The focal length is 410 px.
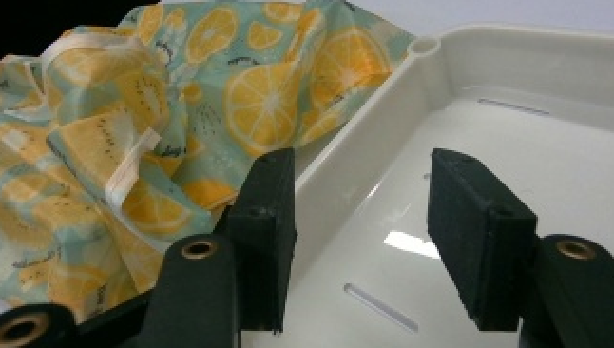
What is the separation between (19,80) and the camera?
293 millimetres

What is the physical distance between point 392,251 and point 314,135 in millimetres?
81

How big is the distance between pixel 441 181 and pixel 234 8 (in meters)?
0.25

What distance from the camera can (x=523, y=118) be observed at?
19.3 centimetres

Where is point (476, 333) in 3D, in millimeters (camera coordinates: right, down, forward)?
(59, 56, 144)

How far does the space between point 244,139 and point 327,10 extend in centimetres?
8.9

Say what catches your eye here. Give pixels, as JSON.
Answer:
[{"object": "bag", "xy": [145, 118]}]

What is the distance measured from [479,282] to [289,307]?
0.12m

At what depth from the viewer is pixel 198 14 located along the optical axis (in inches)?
12.68

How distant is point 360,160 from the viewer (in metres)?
0.19

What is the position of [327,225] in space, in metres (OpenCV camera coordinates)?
(0.010, 0.023, 0.187)

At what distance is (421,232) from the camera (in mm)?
177

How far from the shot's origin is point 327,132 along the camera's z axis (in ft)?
0.75

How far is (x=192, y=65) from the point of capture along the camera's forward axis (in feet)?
0.98

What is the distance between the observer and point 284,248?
0.264 ft

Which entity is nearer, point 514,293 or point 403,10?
point 514,293

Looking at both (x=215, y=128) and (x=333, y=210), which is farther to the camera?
(x=215, y=128)

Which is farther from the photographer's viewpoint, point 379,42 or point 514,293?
point 379,42
